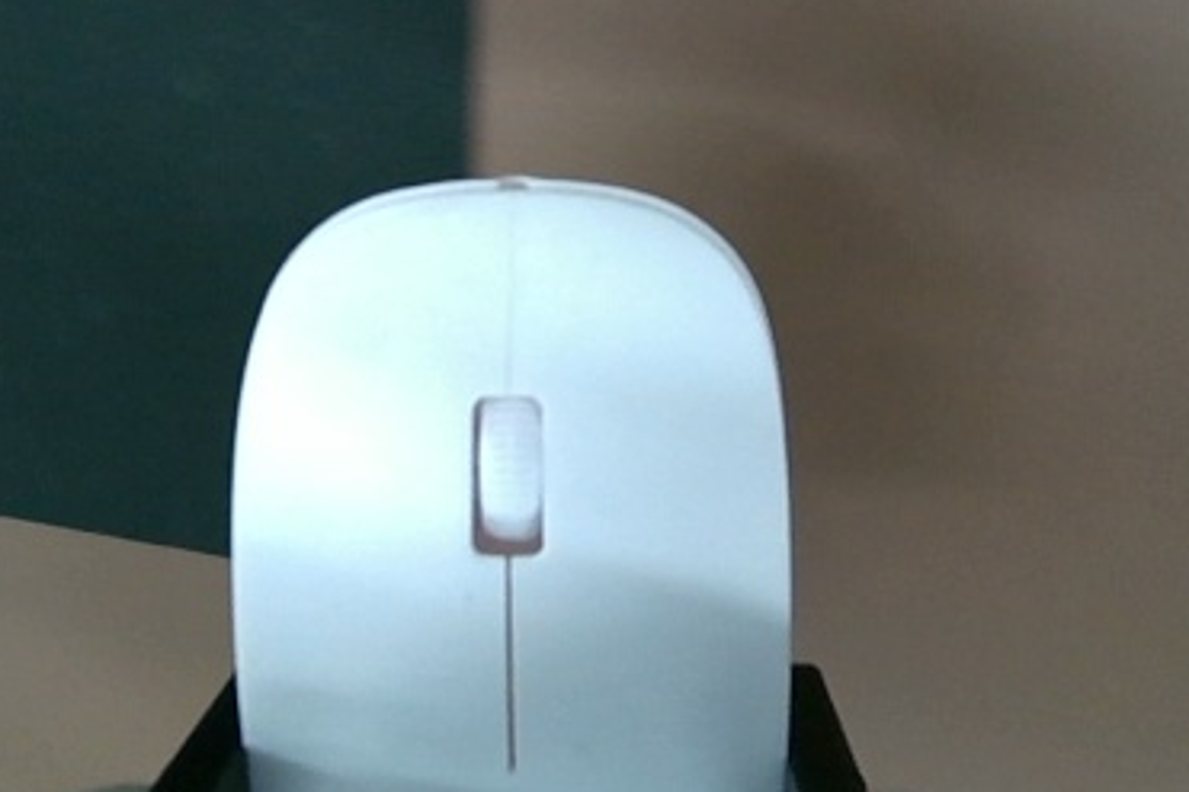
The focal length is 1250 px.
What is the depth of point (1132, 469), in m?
0.262
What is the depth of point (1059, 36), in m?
0.233
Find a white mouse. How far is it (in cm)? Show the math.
Pixel: (514, 463)
Edges: (235, 593), (786, 593)
Span in pixels = 786 - 235 = 551 px
True span ≈ 6.0 cm
Depth = focal length · true span / span in pixels = 1250 · 6.0 / 551 = 13.6 cm
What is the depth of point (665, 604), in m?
0.134
